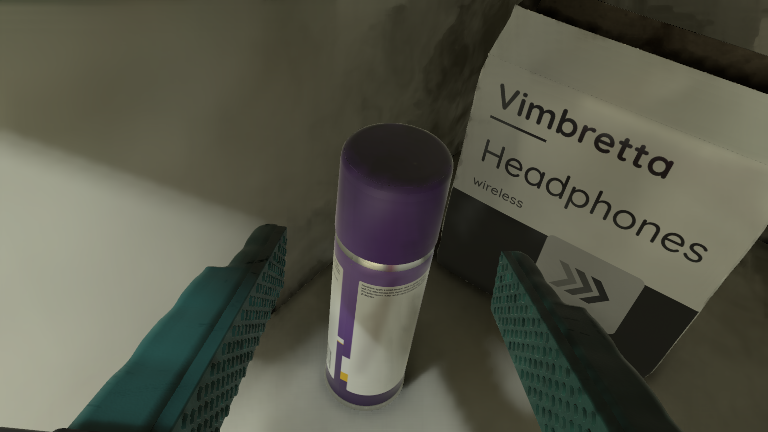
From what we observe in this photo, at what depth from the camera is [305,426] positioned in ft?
1.007

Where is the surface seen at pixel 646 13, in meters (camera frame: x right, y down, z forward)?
(0.204, -0.157, 0.433)

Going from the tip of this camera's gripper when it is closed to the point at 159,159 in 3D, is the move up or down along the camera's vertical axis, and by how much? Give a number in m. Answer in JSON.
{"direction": "up", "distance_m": 0.042}

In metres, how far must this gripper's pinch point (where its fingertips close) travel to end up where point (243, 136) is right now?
0.100

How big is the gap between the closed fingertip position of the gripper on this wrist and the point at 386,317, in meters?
0.060

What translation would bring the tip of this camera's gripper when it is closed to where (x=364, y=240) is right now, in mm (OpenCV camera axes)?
(-11, -9, 22)

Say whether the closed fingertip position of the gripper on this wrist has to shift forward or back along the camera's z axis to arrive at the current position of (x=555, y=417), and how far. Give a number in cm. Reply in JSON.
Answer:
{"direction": "back", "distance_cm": 7.5}

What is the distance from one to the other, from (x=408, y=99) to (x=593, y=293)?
0.569 ft

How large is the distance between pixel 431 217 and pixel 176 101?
0.358ft

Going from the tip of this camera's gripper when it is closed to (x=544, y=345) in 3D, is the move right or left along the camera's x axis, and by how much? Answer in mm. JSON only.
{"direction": "right", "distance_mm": 40}

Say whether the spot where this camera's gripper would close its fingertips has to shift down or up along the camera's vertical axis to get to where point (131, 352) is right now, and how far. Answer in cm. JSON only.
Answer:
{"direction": "down", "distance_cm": 4.5}

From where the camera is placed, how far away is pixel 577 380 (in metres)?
0.124

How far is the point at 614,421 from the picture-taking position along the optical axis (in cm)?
11.0

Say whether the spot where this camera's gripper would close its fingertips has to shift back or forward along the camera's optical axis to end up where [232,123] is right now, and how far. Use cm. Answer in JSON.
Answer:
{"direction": "forward", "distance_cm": 3.9}

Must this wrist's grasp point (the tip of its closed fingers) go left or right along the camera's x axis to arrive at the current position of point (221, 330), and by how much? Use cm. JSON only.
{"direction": "left", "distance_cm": 3.9}

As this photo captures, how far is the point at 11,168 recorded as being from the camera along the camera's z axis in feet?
0.566

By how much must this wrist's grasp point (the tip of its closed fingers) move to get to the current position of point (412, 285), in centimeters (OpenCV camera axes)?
(1.0, 1.2, 4.4)

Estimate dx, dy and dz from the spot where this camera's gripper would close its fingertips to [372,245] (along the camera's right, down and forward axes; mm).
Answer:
(-7, -7, 22)

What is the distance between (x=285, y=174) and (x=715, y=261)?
226 millimetres

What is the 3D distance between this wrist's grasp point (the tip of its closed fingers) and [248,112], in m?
0.102
